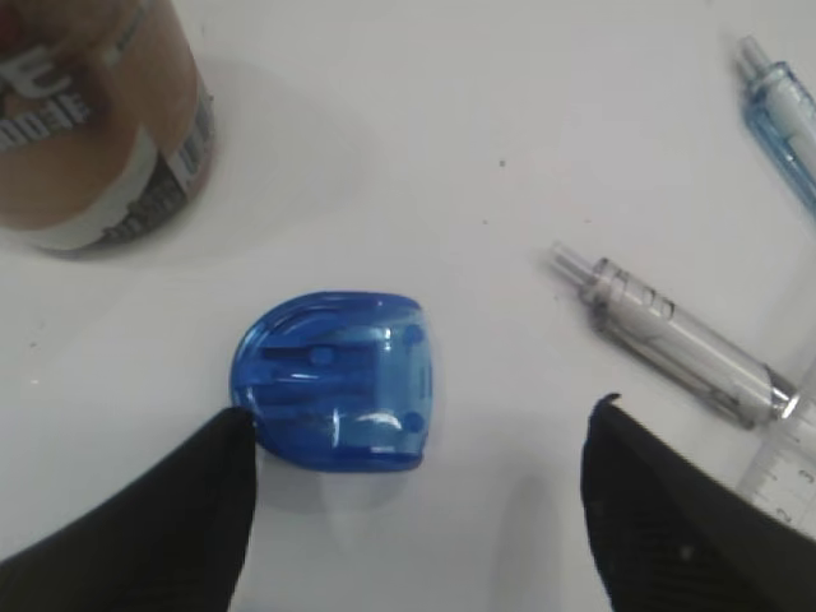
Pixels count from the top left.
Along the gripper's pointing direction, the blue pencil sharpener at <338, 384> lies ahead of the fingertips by 0.9 cm.
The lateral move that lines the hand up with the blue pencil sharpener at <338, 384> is 1.6 cm left.
